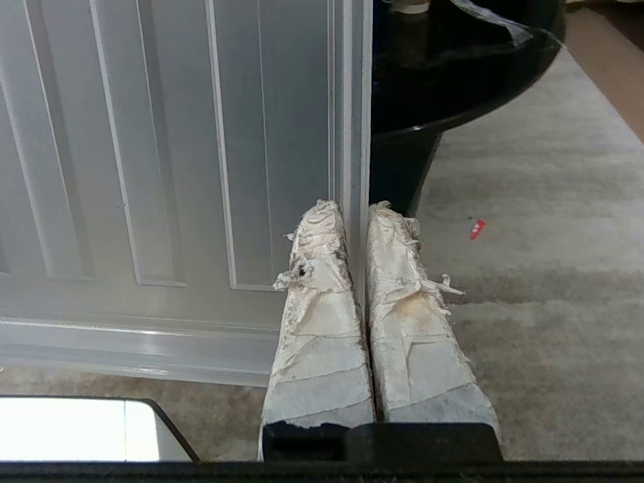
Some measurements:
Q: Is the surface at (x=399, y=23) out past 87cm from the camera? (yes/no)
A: No
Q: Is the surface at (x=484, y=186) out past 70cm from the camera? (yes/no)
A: Yes
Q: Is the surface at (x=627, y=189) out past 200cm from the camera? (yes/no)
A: No
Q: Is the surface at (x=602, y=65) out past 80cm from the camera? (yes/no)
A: Yes
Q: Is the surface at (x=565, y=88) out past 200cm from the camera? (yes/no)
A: No
